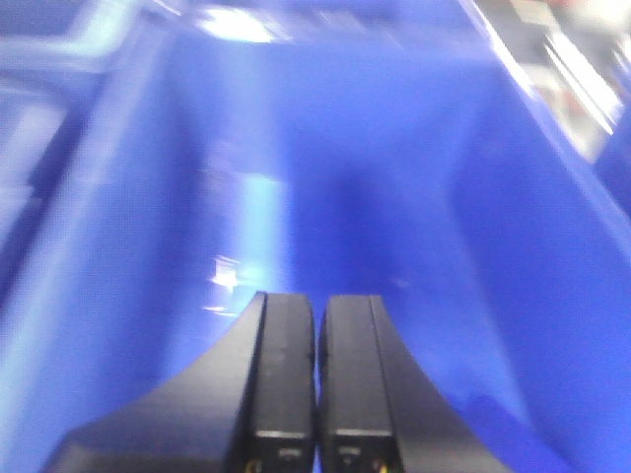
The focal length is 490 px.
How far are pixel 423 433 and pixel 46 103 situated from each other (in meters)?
0.376

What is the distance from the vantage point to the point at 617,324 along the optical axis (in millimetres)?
307

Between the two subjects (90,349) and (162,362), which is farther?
(162,362)

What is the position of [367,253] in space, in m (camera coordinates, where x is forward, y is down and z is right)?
(0.501, 0.040, 0.066)

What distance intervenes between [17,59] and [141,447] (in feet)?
1.252

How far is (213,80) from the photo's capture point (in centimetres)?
48.6

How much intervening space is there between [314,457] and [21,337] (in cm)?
19.1

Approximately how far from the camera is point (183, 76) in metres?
0.483

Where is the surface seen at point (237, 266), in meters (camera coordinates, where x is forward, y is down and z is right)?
(0.472, 0.050, -0.064)

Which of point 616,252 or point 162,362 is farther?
point 162,362

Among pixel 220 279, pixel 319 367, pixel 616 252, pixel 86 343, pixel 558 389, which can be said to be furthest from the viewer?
pixel 220 279

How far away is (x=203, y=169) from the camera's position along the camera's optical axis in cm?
55.1

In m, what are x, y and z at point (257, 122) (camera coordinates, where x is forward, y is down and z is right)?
(0.518, -0.098, -0.048)

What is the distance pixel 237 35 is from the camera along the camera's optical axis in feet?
1.512

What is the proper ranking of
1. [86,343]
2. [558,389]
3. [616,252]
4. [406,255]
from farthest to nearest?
[406,255] > [558,389] > [616,252] > [86,343]

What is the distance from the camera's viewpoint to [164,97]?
43.3 centimetres

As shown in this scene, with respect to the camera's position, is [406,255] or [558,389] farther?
[406,255]

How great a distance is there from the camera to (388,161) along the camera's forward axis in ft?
1.803

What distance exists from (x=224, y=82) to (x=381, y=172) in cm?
20.2

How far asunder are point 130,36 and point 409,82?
0.871ft

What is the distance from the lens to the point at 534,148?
1.348ft

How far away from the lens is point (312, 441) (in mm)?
83

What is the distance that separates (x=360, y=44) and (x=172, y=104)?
0.188 m
